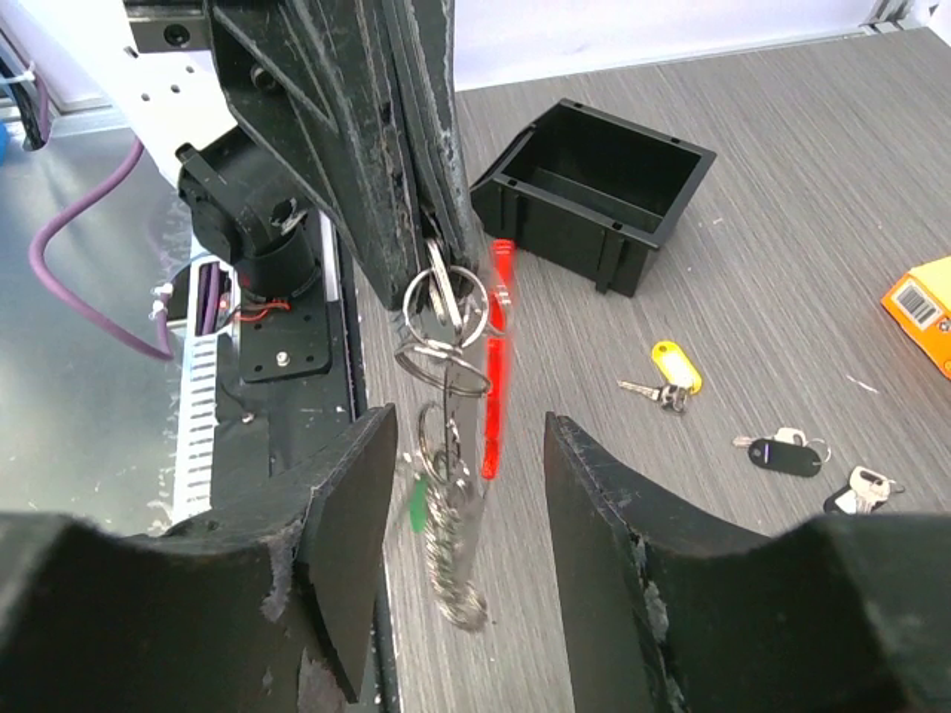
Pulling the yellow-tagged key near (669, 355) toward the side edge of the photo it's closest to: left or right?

Right.

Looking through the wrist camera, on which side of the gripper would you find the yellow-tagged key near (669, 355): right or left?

Right.

